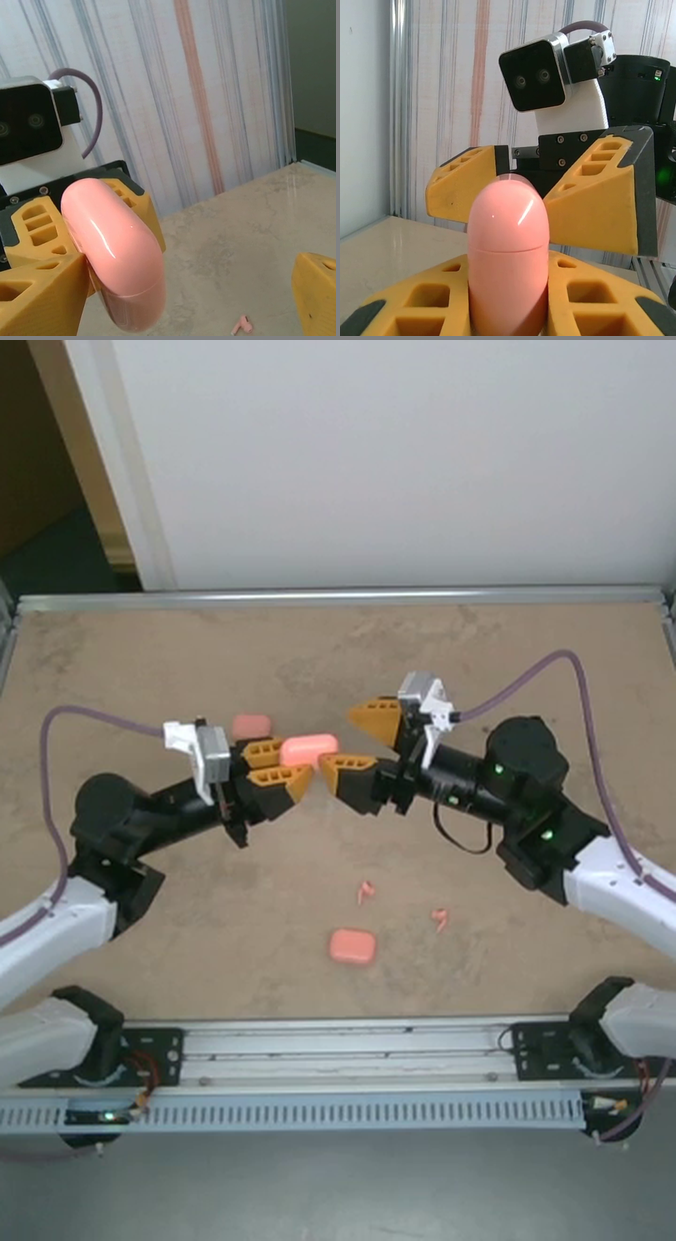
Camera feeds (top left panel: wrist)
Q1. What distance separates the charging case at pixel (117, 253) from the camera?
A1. About 8.4 cm.

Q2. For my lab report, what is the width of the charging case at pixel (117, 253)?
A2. Something like 2.3 cm.

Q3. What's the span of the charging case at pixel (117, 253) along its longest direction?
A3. 6.1 cm.

